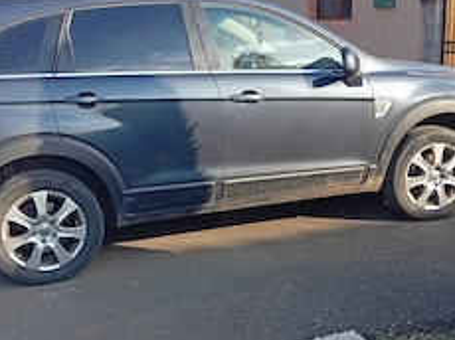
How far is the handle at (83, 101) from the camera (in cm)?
355.2
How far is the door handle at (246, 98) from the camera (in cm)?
381.3
